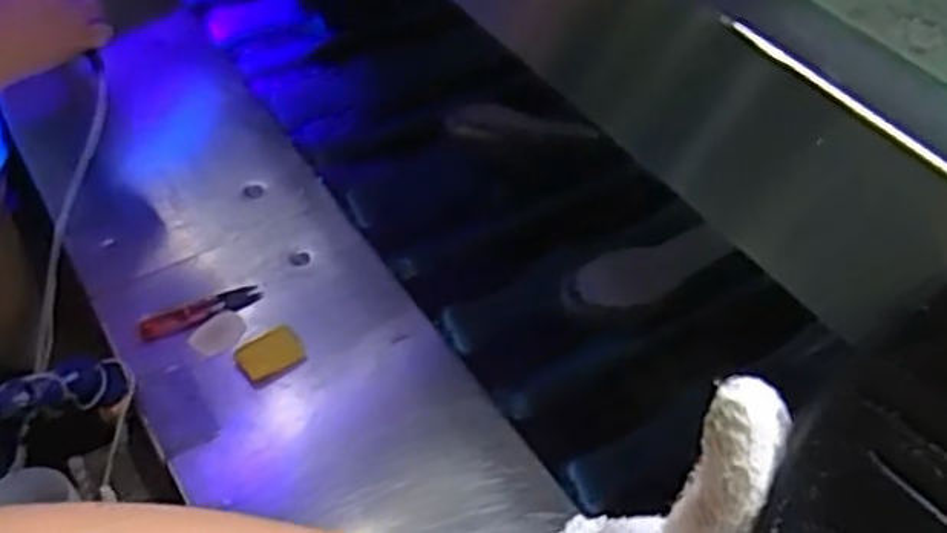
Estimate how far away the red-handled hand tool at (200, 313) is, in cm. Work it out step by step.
Opposite edges: (138, 333), (261, 291)
True size parallel to the image plane ≈ 11.2 cm
Size in pixels = √((261 - 138)² + (333 - 291)²) = 130 px
Focal length ≈ 970 px
Depth = focal length × true size / size in pixels = 970 × 11.2 / 130 = 83.6 cm
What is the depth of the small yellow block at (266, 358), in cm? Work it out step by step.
Opposite edges: (240, 371), (300, 338)
True size parallel to the image plane ≈ 5.6 cm
Size in pixels = √((300 - 240)² + (371 - 338)²) = 68 px
Depth = focal length × true size / size in pixels = 970 × 5.6 / 68 = 79.9 cm
